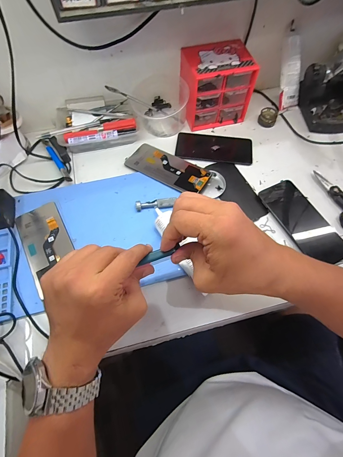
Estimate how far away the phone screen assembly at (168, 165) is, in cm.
48.6
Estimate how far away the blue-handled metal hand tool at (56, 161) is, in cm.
48.8
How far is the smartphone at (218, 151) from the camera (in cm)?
51.9
